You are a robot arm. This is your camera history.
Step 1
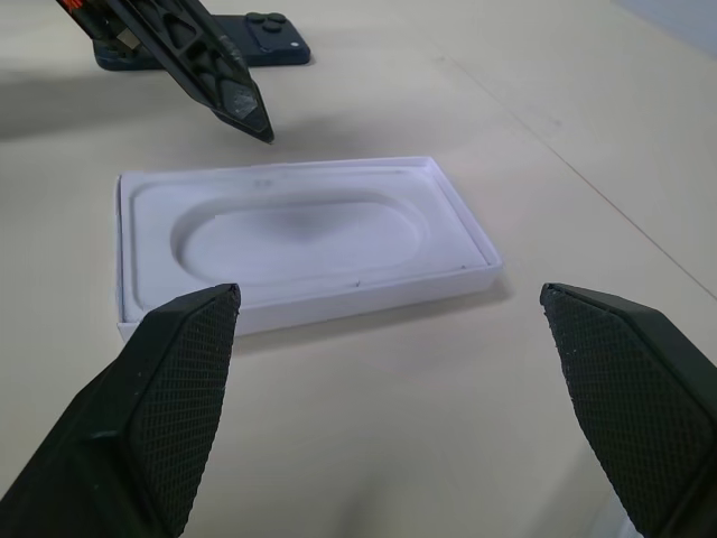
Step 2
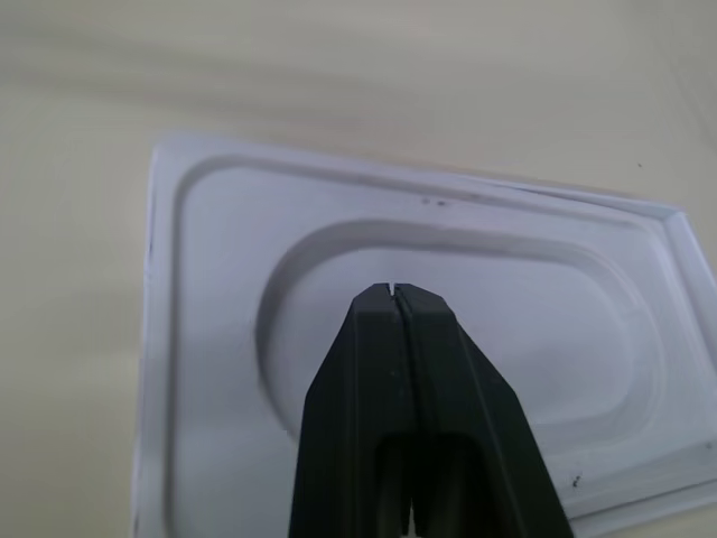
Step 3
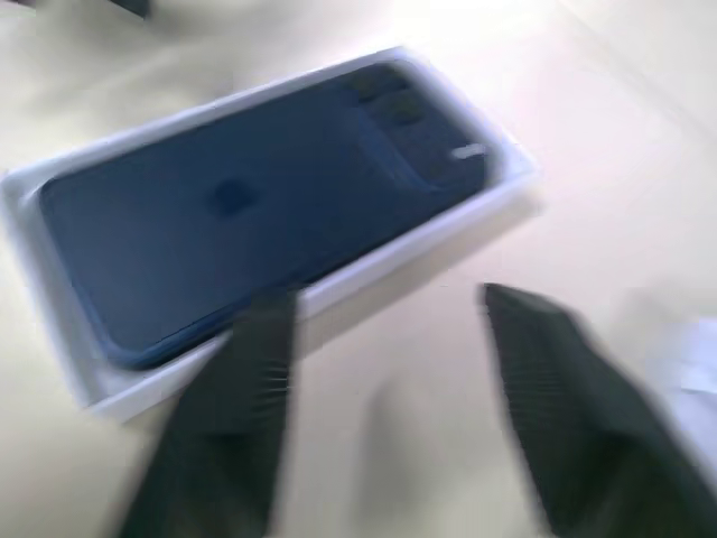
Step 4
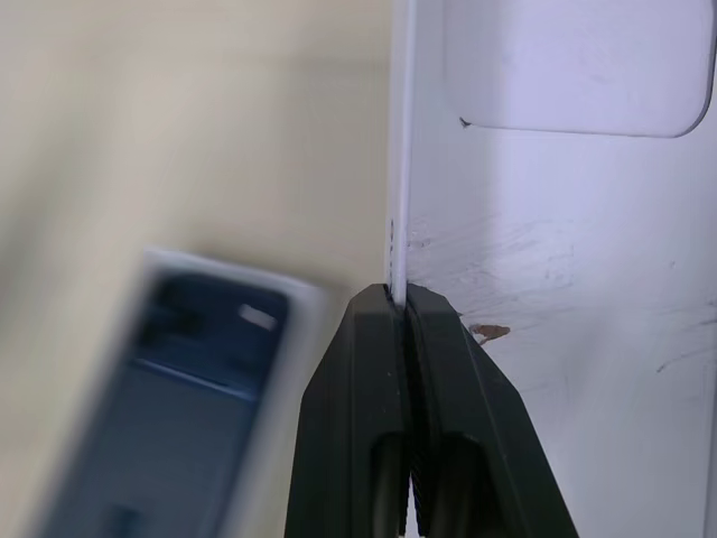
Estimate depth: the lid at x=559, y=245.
approximately 112 millimeters
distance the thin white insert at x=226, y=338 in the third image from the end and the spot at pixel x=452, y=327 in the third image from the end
approximately 44 millimeters
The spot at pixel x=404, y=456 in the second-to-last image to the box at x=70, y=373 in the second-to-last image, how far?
approximately 100 millimeters
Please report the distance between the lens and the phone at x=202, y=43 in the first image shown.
approximately 199 millimeters
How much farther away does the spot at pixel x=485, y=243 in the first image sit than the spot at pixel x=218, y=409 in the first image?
approximately 146 millimeters
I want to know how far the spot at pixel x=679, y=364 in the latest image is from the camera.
approximately 106 millimeters
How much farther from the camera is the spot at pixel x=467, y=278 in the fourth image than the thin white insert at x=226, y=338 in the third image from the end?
23 millimeters
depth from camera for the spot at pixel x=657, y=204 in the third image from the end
approximately 162 millimeters
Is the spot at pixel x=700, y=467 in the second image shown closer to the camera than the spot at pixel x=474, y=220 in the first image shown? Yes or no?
yes
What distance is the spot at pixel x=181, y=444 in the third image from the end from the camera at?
approximately 78 millimeters
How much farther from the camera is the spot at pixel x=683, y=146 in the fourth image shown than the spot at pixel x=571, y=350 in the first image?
29 millimeters
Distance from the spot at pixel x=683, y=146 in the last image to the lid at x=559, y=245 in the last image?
approximately 46 millimeters
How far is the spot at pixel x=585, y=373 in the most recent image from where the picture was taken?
approximately 108 millimeters
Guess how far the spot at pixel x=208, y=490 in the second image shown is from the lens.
approximately 76 millimeters
